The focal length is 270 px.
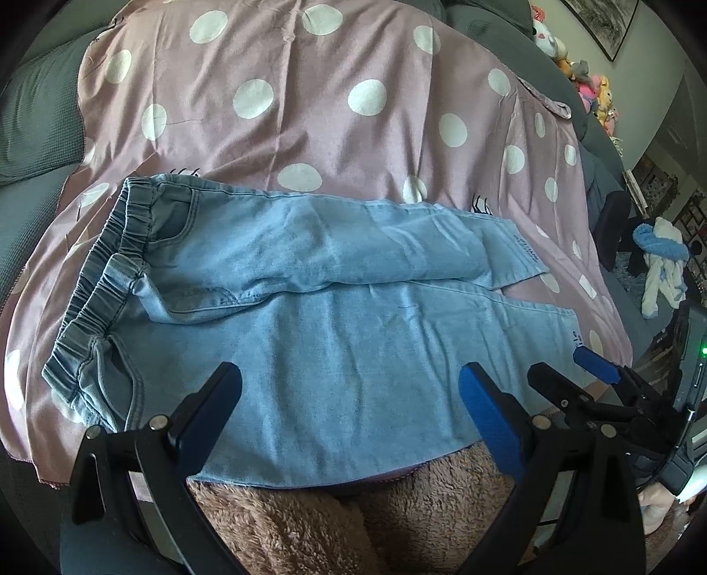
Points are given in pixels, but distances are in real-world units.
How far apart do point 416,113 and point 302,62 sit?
21.5 centimetres

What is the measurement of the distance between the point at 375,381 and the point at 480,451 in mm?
114

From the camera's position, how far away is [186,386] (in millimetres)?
163

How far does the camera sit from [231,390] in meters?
0.10

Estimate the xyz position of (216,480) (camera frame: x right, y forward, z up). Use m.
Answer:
(-0.089, 0.126, -0.123)

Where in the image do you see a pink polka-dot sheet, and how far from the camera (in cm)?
(309,109), 37.7 cm

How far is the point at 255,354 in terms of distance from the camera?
7.84 inches

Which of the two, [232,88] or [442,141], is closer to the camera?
[232,88]

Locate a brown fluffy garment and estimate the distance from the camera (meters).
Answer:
[354,512], 0.153 meters

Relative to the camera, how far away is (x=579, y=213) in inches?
22.89

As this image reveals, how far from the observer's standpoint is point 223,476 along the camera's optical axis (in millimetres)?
127

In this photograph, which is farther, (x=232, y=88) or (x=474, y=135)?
(x=474, y=135)

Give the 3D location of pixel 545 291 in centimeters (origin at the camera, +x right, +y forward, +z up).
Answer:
(34.9, 40.6, -0.4)

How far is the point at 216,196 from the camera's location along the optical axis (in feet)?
0.91

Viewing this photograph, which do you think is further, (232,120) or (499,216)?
(499,216)

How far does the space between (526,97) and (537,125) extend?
8.6 cm

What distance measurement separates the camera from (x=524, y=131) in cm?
46.2

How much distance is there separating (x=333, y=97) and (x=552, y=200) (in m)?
0.62

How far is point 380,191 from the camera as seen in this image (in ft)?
1.31
